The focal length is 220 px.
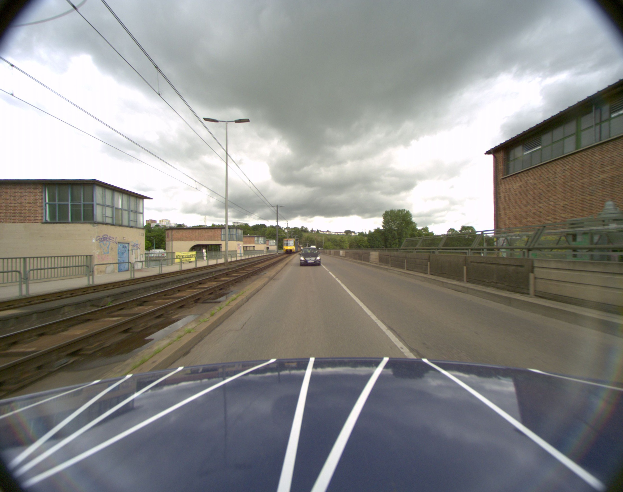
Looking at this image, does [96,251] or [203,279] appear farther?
[96,251]

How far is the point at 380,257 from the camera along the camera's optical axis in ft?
50.6

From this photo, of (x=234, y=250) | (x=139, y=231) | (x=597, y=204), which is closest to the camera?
(x=597, y=204)

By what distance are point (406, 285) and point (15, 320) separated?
34.8 feet

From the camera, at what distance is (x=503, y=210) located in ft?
52.8

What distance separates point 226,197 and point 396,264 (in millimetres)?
11640

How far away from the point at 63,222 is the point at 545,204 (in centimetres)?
2868

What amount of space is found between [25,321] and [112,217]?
12.5 metres

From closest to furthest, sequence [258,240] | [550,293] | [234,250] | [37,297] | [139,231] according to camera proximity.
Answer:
[550,293]
[37,297]
[139,231]
[234,250]
[258,240]

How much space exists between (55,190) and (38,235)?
2.77 meters

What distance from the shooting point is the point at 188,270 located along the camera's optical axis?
16.9 m

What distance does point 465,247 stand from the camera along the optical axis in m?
9.63

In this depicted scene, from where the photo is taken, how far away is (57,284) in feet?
34.3

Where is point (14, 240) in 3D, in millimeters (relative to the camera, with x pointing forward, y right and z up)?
(12467, -17002, 428)

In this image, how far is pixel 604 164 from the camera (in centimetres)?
1063

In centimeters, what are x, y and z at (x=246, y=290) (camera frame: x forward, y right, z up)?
(831, -253, -158)

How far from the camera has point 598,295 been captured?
12.9 feet

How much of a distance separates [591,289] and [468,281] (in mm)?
3119

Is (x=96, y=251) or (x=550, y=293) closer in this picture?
(x=550, y=293)

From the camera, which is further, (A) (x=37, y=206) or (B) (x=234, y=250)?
(B) (x=234, y=250)

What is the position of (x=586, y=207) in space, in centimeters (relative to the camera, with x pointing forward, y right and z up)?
(1131, 1417, 212)

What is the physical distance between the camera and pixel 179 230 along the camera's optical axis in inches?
1556

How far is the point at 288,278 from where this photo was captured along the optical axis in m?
12.1
